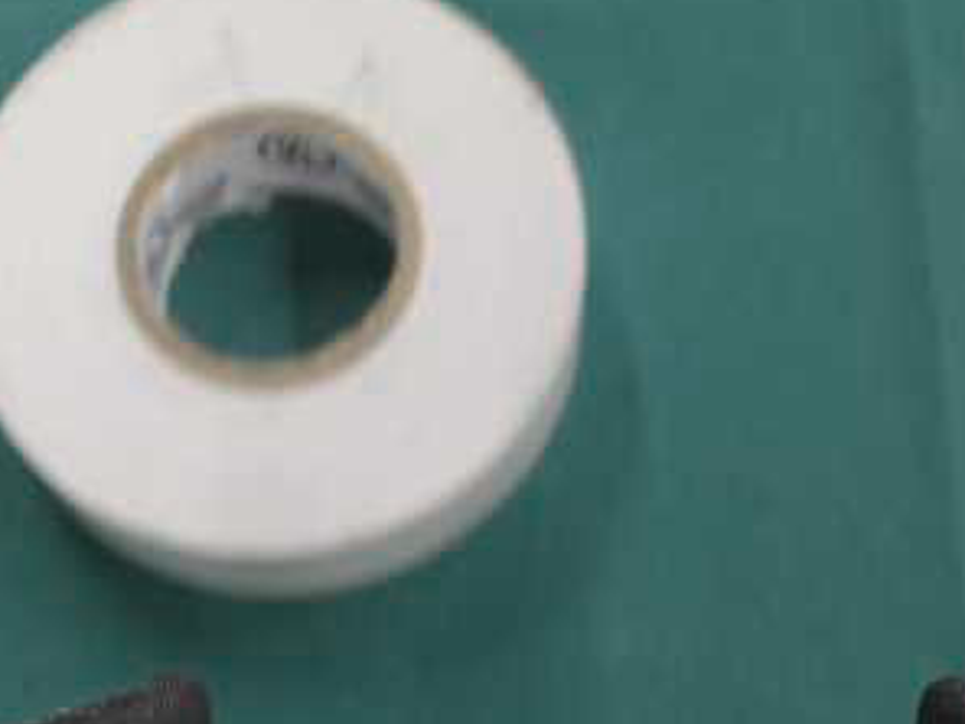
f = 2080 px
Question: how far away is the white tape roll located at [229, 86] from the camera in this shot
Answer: Close to 25.3 centimeters.

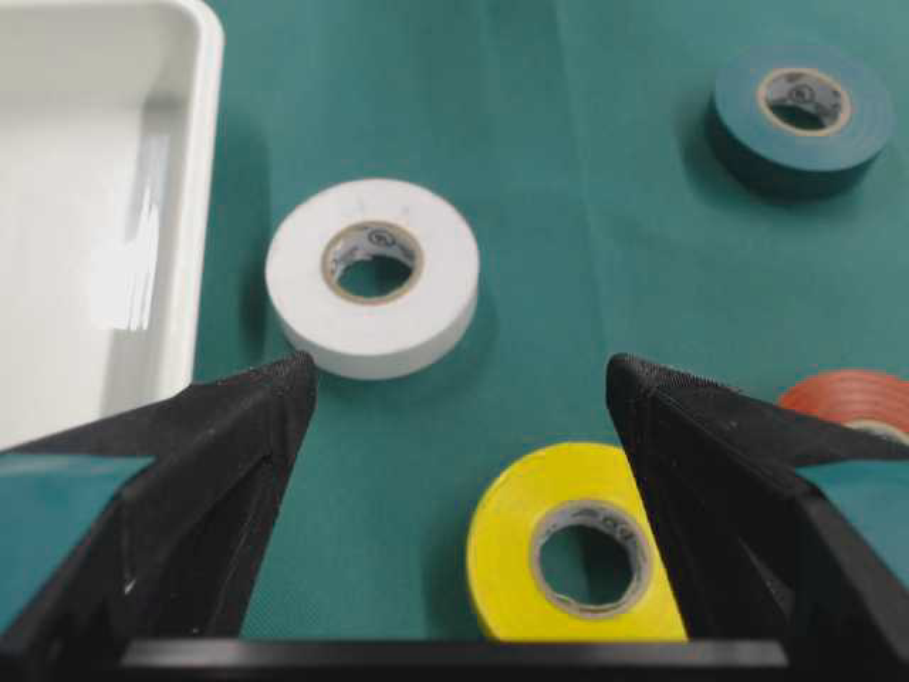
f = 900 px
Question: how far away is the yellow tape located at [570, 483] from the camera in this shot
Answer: Close to 28.0 centimeters.

